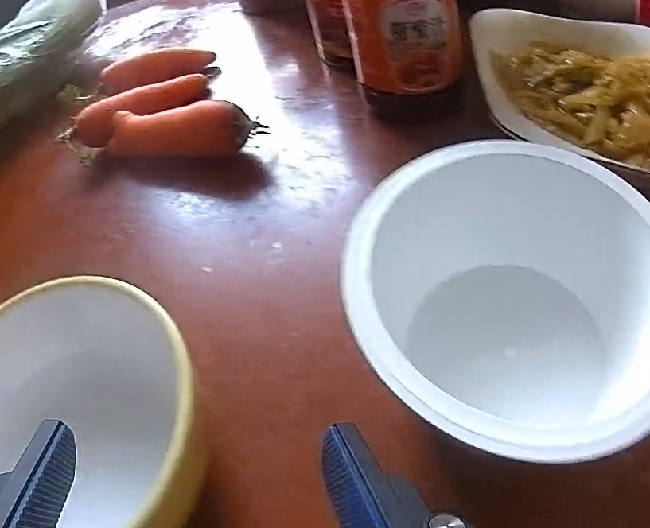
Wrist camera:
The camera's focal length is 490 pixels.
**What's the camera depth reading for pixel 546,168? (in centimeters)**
around 16 centimeters

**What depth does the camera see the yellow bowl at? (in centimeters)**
around 17 centimeters

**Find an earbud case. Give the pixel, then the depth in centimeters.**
can't see any earbud case

